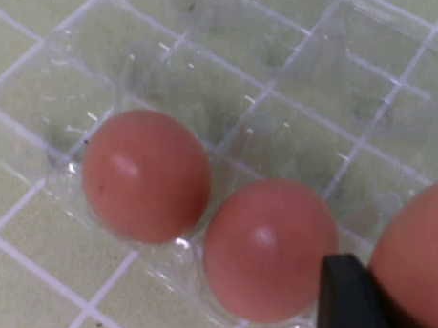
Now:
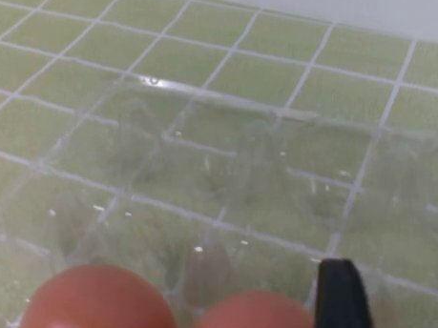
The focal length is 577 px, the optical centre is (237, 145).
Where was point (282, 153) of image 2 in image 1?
[340, 32]
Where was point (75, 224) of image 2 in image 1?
[138, 61]
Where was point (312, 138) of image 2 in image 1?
[371, 23]
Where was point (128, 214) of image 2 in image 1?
[191, 65]
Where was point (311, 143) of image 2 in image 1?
[369, 28]
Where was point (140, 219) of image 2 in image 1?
[198, 70]
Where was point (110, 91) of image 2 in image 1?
out of view
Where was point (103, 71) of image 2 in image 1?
out of view
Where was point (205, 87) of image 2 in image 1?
out of view
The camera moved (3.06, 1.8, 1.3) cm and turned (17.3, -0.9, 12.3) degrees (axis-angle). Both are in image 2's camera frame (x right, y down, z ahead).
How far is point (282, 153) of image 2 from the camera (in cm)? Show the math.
Same point in image 1: (340, 32)
Lens distortion: small
With the camera's turn undone = (340, 32) rotated by (-17.3, 0.9, -12.3) degrees = (340, 186)
Shift in x = 340 - 282 = 58 px
Pixels from centre = 340 - 237 = 103 px
Depth = (focal length * move right - pixels from centre * move ahead) / shift = (577 * 3.06 - 103 * 1.3) / 58 = (1765.62 - 133.9) / 58 = 1631.72 / 58 = 28.1 cm
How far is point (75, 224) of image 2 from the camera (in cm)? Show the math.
Same point in image 1: (138, 61)
Lens distortion: small
With the camera's turn undone = (138, 61) rotated by (-17.3, 0.9, -12.3) degrees = (150, 258)
Shift in x = 150 - 75 = 75 px
Pixels from centre = 150 - 237 = -87 px
Depth = (focal length * move right - pixels from centre * move ahead) / shift = (577 * 3.06 - (-87) * 1.3) / 75 = (1765.62 - (-113.1)) / 75 = 1878.72 / 75 = 25.0 cm
